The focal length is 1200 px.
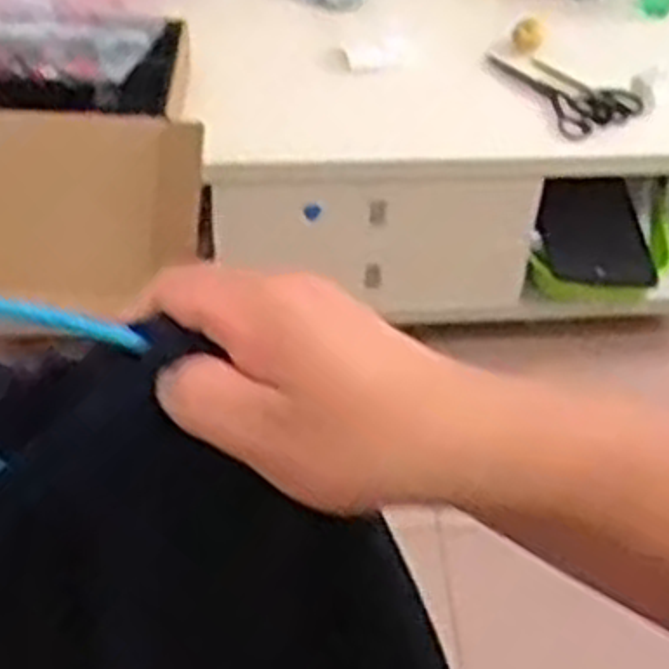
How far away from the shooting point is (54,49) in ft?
5.718

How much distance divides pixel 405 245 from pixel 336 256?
109 millimetres

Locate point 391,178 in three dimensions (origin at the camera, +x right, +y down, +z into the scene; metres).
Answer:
(0.083, -0.227, 1.734)

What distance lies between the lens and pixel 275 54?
185.4 cm

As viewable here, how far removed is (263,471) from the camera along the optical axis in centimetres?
38.3

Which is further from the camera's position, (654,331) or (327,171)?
(654,331)

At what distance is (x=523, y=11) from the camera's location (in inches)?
73.09

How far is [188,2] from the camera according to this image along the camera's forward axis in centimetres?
183.8

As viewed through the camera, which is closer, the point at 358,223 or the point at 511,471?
the point at 511,471

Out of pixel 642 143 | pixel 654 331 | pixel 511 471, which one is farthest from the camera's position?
pixel 654 331

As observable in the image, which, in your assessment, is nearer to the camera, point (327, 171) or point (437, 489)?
point (437, 489)

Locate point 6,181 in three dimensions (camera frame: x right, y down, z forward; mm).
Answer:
(-413, -193, 1523)

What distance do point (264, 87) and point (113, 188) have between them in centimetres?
43.1

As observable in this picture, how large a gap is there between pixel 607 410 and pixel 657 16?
163.4 centimetres

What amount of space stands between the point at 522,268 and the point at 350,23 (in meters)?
0.462

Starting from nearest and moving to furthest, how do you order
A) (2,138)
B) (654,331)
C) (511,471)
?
(511,471) → (2,138) → (654,331)

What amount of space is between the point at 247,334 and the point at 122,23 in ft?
4.960

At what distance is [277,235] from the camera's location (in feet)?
5.930

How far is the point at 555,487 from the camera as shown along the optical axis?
0.378m

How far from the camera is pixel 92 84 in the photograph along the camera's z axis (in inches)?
66.68

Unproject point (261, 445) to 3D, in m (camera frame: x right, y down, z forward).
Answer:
(-0.023, 0.034, 0.378)

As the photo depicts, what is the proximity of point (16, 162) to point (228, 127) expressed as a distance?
508 millimetres

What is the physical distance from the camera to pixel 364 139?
1.875 meters
